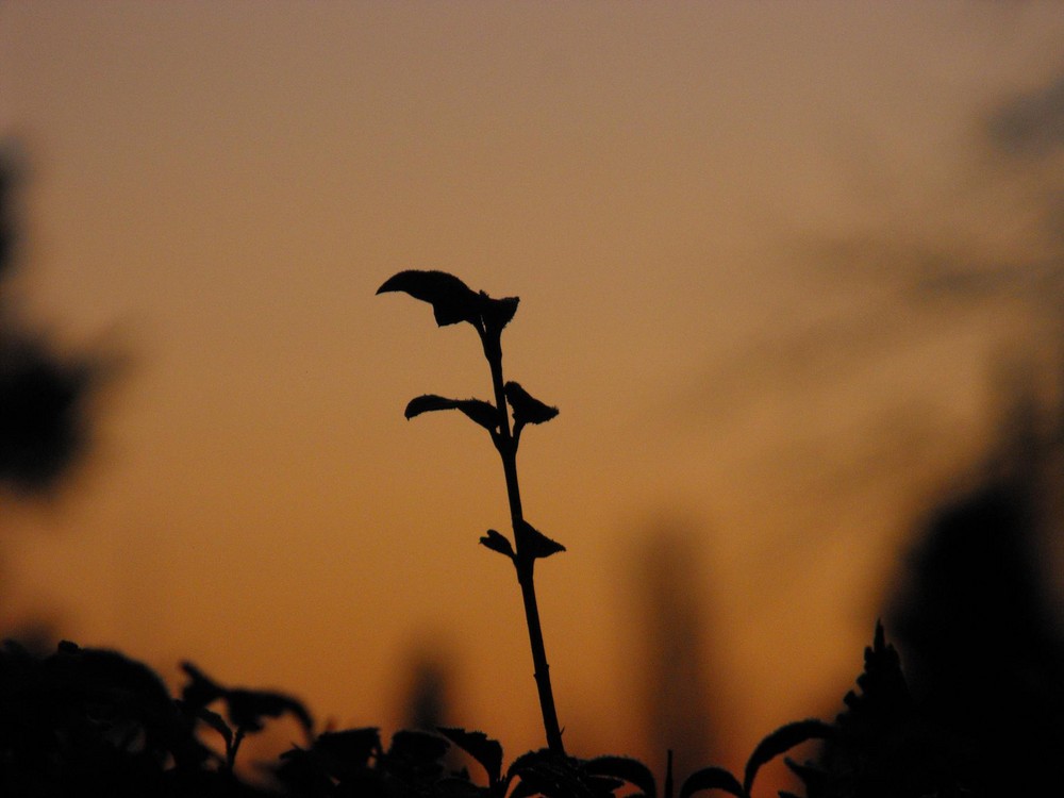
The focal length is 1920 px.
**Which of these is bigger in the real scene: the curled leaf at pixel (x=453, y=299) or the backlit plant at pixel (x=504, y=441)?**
backlit plant

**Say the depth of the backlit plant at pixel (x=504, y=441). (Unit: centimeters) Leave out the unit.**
56.3

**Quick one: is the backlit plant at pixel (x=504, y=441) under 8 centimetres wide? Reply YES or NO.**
YES

